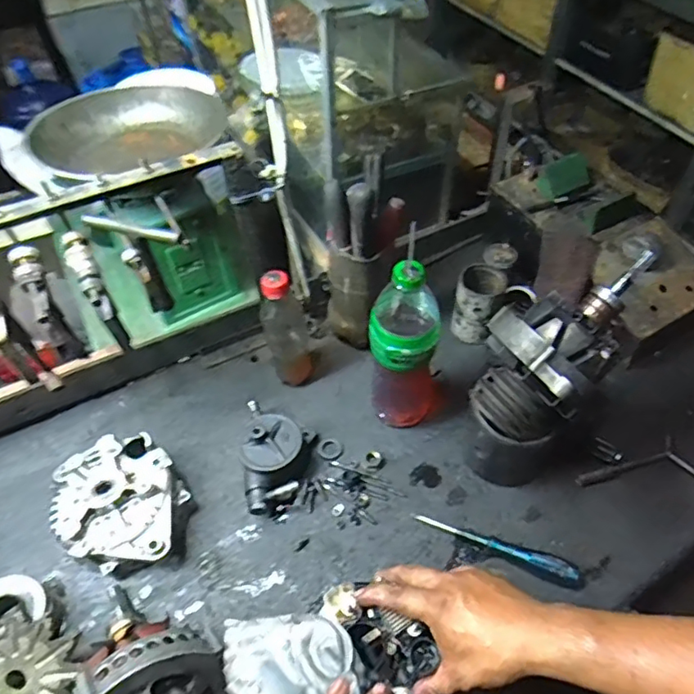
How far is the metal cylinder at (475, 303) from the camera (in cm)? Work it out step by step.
Edges: (491, 265), (463, 342)
True span across the view ≈ 12.3 cm
Span in the image = √((491 - 463)² + (342 - 265)²) = 82 px
Focal length ≈ 560 px
Depth = focal length × true span / span in the image = 560 × 12.3 / 82 = 84.0 cm
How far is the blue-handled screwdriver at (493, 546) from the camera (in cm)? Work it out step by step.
Edges: (415, 514), (584, 581)
True span across the view ≈ 21.3 cm
Span in the image = √((584 - 415)² + (581 - 514)²) = 182 px
Depth = focal length × true span / span in the image = 560 × 21.3 / 182 = 65.5 cm
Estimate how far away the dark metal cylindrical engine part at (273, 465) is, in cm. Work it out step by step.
Edges: (257, 401), (257, 515)
True span across the view ≈ 14.2 cm
Span in the image = 515 - 401 = 114 px
Depth = focal length × true span / span in the image = 560 × 14.2 / 114 = 69.8 cm
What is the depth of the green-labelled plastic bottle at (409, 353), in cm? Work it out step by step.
Edges: (403, 259), (403, 427)
True span across the view ≈ 20.1 cm
Span in the image = 427 - 259 = 168 px
Depth = focal length × true span / span in the image = 560 × 20.1 / 168 = 67.0 cm
